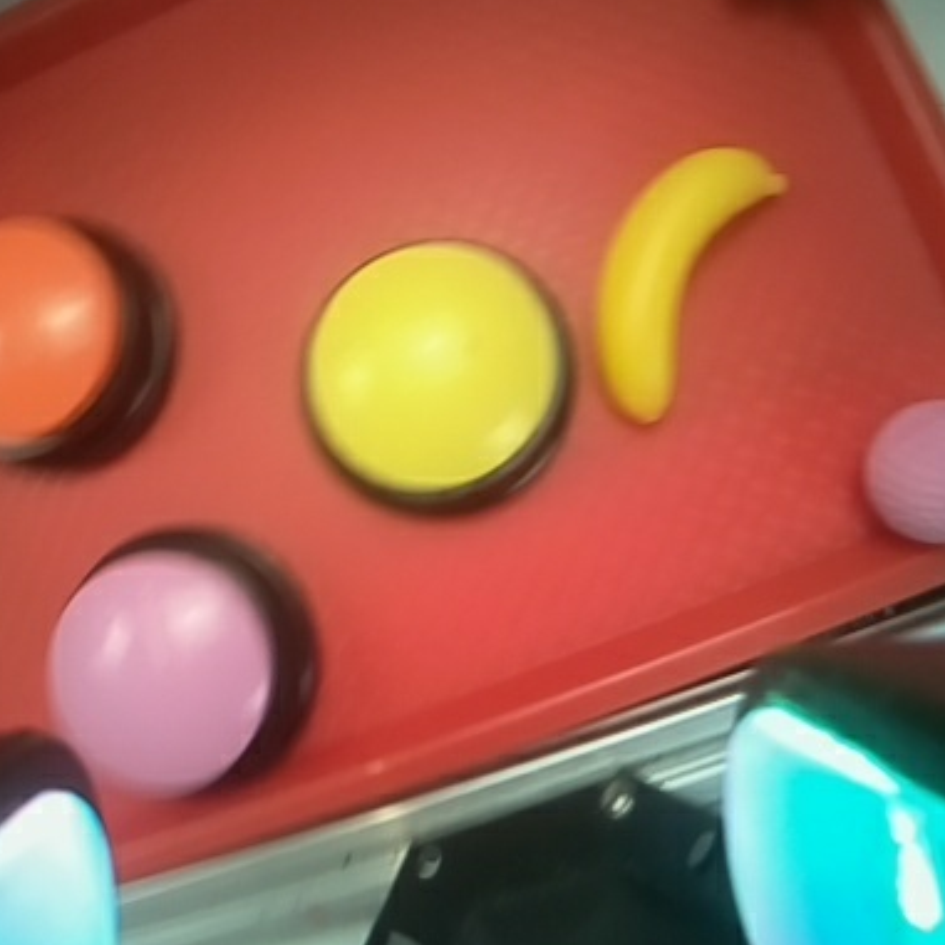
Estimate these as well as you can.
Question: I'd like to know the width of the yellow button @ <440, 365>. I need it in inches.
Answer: 3.0 in

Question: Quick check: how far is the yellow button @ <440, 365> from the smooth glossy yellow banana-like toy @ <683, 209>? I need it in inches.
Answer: 3.5 in

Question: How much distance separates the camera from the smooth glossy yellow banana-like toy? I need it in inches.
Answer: 9.6 in

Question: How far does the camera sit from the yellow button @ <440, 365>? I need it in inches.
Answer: 9.3 in

